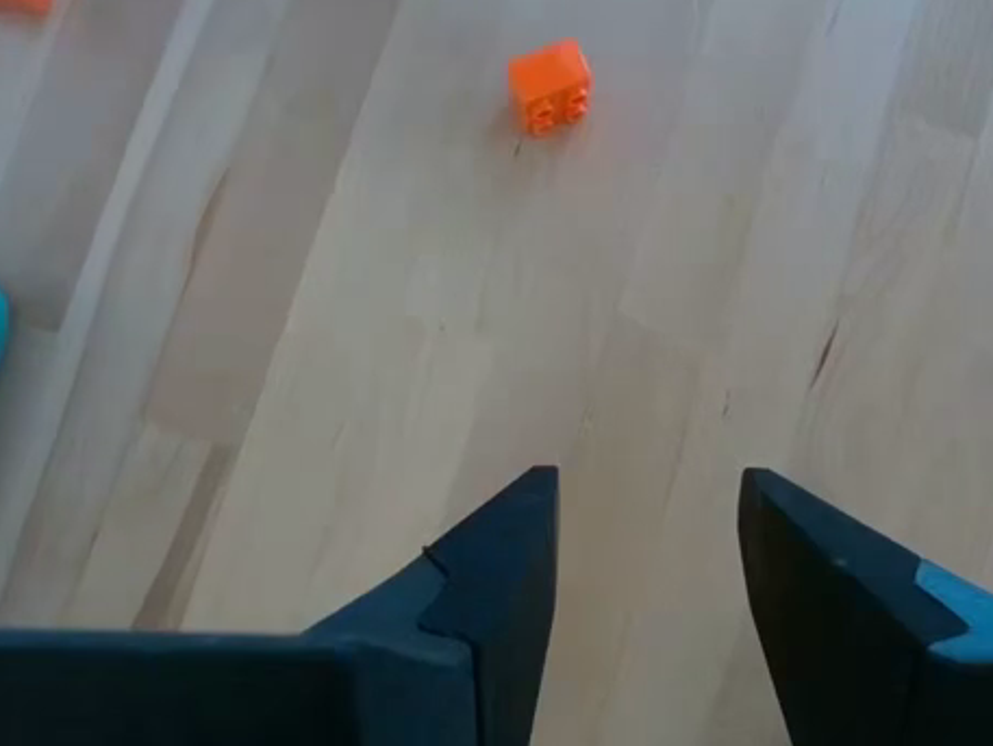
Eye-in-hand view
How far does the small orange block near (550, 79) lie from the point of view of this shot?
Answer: 0.310 meters
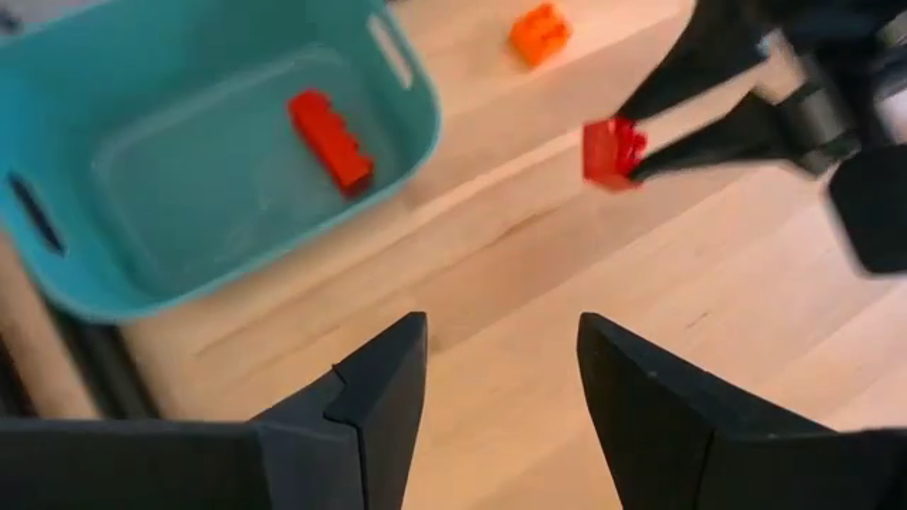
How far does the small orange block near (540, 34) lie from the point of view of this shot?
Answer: 0.334 meters
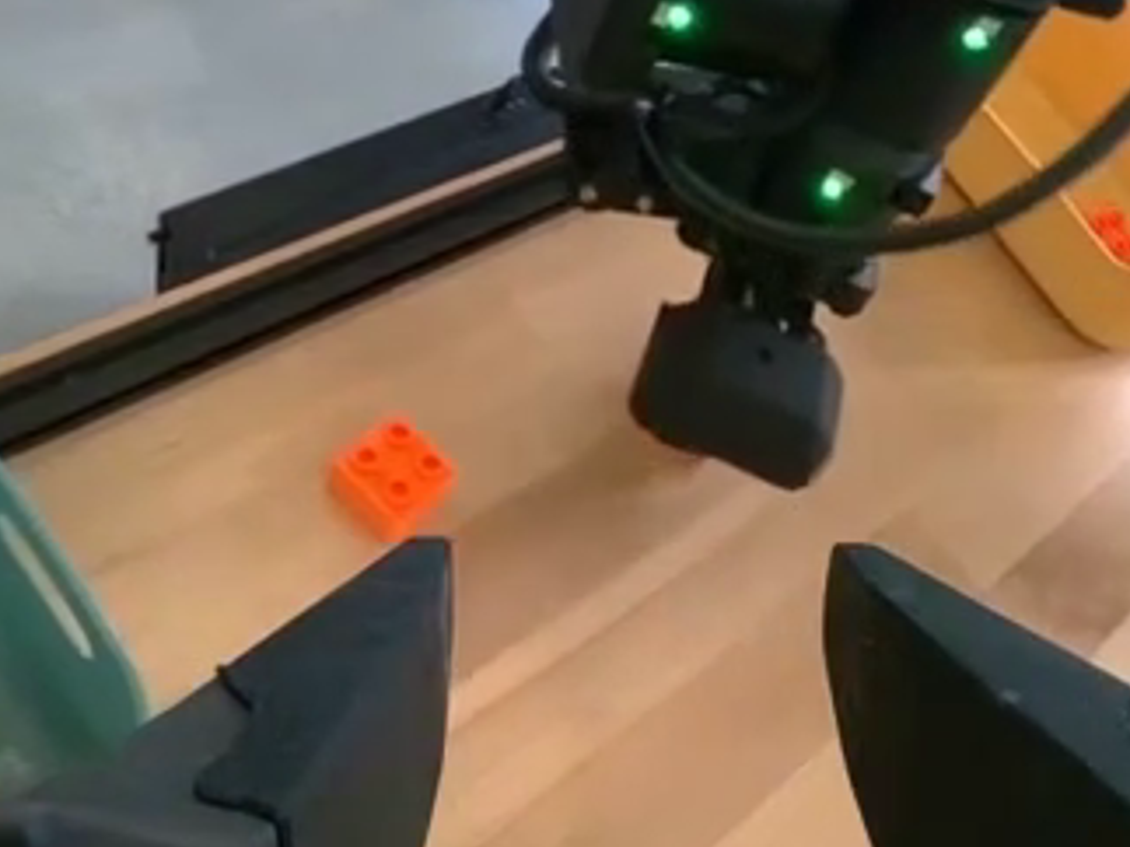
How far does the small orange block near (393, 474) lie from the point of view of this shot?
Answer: 0.406 meters
